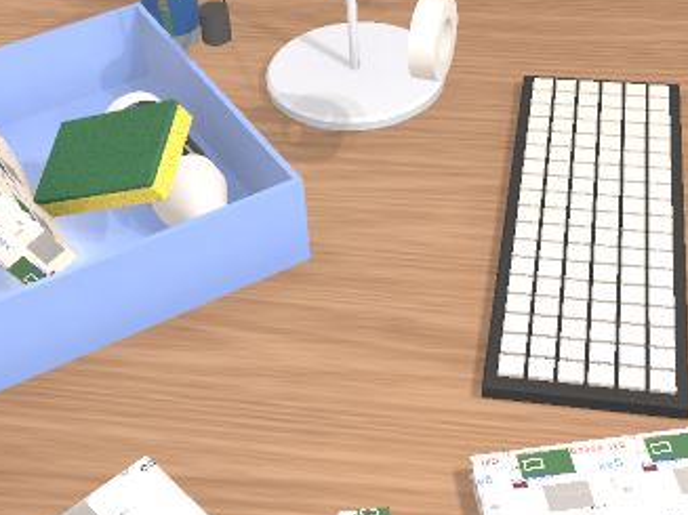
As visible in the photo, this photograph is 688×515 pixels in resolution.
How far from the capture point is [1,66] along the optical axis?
104.2 centimetres

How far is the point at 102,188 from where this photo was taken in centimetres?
89.4

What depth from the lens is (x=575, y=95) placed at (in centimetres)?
104.4

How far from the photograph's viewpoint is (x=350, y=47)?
42.40 inches

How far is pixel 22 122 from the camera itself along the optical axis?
107.8cm

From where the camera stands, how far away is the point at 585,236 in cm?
91.0

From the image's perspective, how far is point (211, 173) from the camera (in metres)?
0.931

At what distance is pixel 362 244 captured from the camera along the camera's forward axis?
37.06 inches
